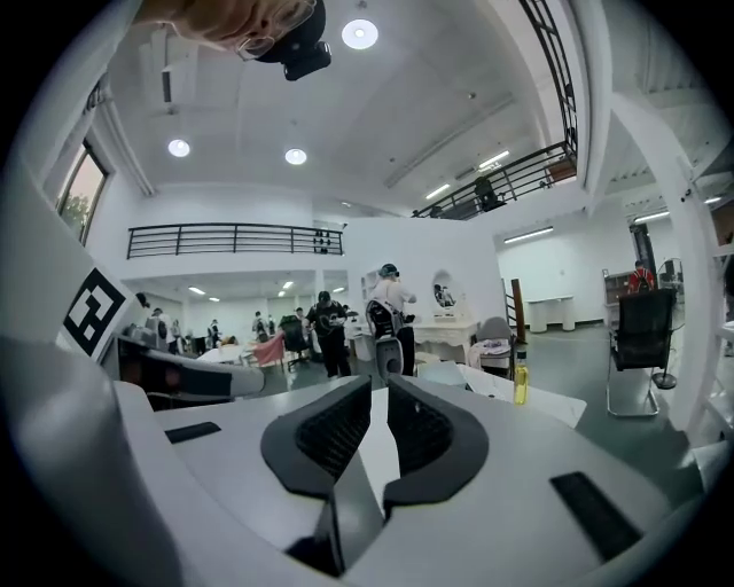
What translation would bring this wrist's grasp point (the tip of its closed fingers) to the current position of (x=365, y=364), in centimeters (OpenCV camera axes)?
(-14.1, 143.7, 336.6)

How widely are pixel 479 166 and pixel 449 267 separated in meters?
5.714

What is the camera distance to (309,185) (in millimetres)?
5030

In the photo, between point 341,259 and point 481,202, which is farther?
point 341,259

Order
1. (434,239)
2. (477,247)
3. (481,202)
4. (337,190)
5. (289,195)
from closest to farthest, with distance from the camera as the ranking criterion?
(477,247) < (434,239) < (481,202) < (289,195) < (337,190)

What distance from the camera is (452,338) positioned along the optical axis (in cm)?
207.4

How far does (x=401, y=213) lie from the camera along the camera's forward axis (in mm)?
7105

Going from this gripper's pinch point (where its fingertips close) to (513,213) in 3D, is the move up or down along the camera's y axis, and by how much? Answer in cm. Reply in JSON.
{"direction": "up", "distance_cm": 170.3}

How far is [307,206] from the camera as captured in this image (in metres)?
5.060

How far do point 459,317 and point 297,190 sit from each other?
5.775m

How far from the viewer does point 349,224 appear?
475.5 cm

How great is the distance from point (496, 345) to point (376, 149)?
610.6 cm

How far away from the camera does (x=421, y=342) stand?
8.225 ft

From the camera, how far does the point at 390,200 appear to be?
6914mm

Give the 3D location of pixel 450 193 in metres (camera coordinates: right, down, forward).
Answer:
(3.261, -4.190, 6.349)

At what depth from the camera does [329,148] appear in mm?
4249

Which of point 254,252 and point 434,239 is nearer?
point 434,239

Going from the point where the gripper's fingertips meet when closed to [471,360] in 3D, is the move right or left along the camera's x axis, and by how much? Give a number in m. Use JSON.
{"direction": "right", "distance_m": 1.159}

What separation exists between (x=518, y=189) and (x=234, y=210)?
6.983 m

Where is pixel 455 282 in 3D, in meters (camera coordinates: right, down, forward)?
(1.234, -0.152, 2.420)

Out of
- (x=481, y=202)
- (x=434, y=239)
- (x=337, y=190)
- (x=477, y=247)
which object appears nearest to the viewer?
(x=477, y=247)

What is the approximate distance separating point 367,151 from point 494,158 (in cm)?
451.6

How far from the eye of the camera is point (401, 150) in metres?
4.780

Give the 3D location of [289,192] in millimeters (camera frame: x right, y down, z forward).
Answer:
(-2631, -3209, 4758)

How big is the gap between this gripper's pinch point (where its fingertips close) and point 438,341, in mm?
2416

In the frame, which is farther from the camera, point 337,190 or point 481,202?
point 337,190

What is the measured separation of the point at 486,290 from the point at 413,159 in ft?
18.407
